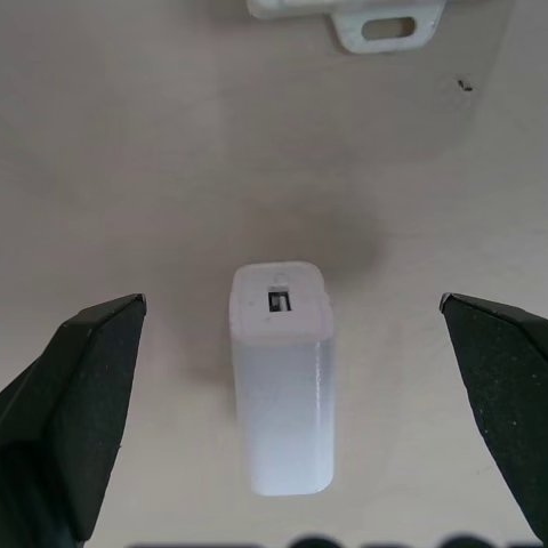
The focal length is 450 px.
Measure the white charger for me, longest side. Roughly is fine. 57 millimeters.
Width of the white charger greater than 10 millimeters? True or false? True.
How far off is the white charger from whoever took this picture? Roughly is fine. 97 millimeters.
